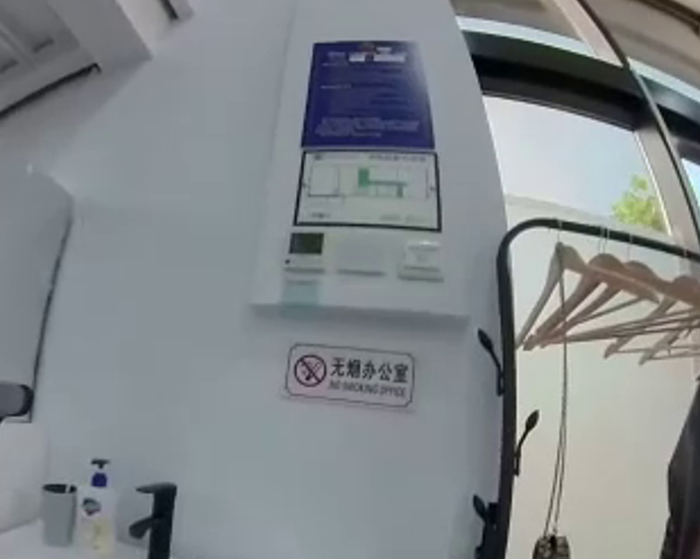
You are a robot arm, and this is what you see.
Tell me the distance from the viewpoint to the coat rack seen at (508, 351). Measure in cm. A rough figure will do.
59 cm
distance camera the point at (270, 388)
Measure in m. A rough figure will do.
0.63 m
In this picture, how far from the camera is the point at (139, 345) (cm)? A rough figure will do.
67 cm
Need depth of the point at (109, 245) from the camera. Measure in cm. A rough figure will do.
78 cm
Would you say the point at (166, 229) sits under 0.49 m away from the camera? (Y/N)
N
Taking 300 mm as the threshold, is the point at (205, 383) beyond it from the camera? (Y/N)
Y
